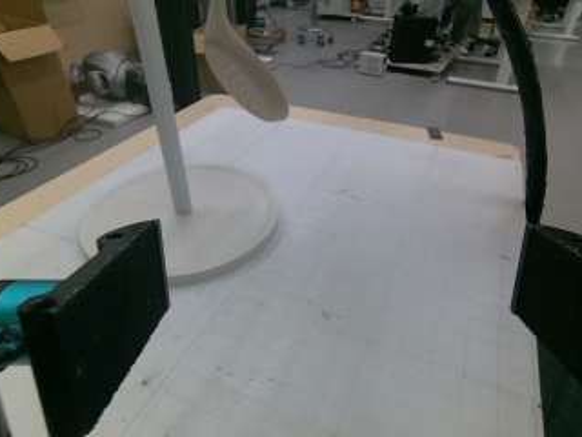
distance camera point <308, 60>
Approximately 3.30 m.
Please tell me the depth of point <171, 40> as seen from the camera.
Approximately 1.40 m.
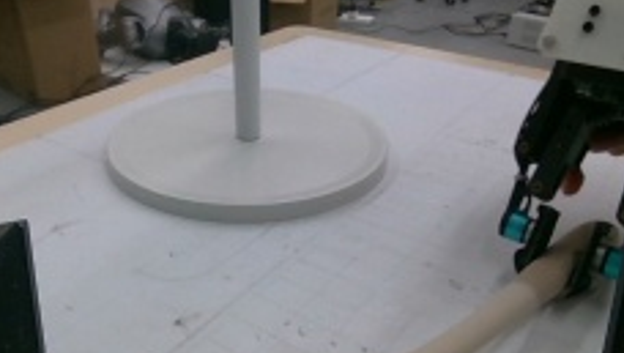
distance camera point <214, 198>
Approximately 0.37 m.
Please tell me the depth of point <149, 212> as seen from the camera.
Approximately 0.37 m.
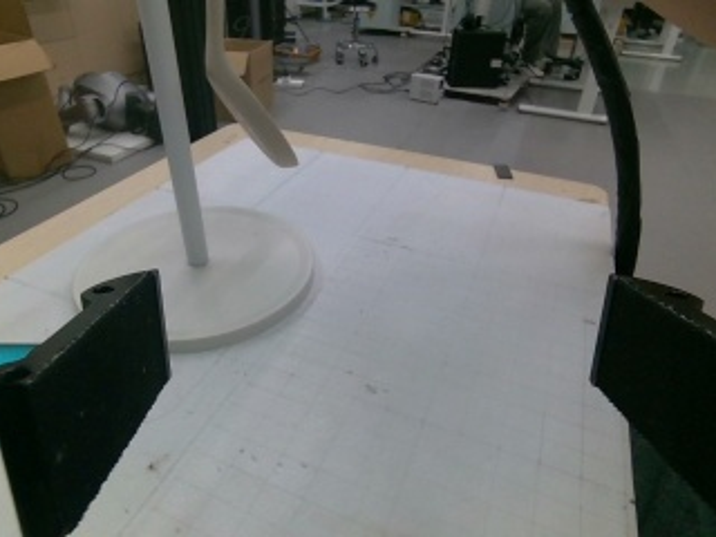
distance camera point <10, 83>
Approximately 1.77 m.
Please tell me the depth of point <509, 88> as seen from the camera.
Approximately 3.19 m.
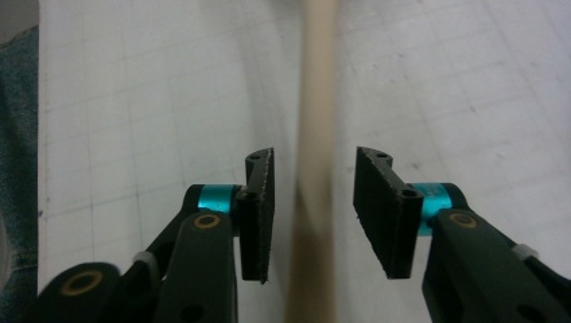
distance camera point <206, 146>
Approximately 0.14 m.
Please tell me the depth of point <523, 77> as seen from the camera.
Approximately 0.14 m.
